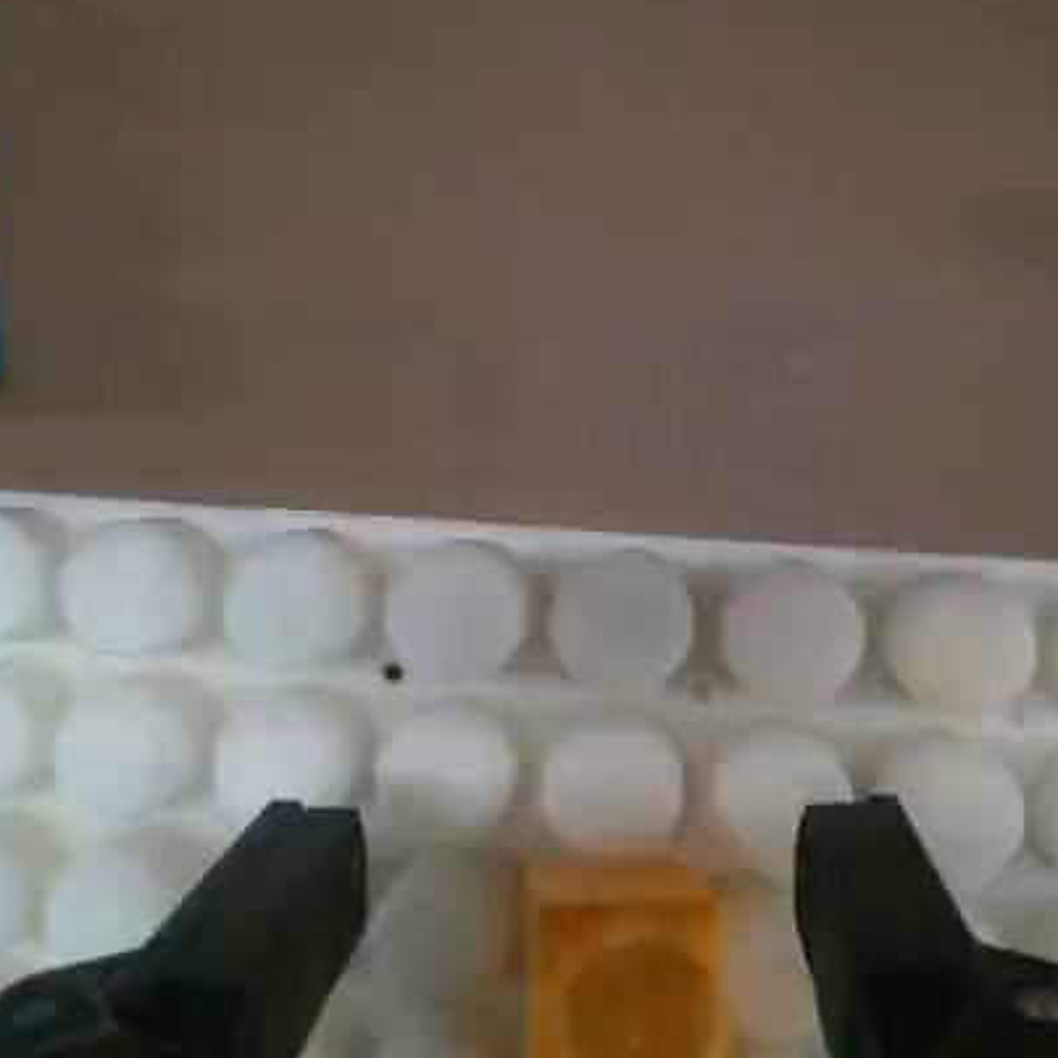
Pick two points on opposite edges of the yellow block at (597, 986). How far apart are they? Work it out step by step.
Real size ≈ 3.1 cm
Endpoints: (527, 986), (725, 986)
Size in the image = 725 − 527 = 198 px
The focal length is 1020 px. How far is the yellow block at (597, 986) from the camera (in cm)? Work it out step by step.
Distance from the camera = focal length × real size ÷ size in the image = 1020 × 3.1 ÷ 198 = 16.0 cm
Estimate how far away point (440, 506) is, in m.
0.23
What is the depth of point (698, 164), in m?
0.23
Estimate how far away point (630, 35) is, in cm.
22.5
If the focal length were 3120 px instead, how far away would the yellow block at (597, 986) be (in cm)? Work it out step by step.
Distance from the camera = focal length × real size ÷ size in the image = 3120 × 3.1 ÷ 198 = 48.8 cm
